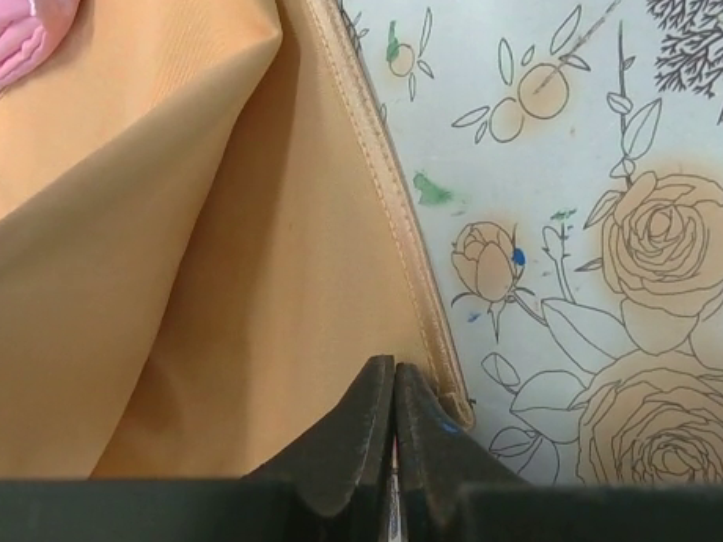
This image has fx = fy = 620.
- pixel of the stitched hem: [368, 151]
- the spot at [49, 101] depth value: 289 millimeters
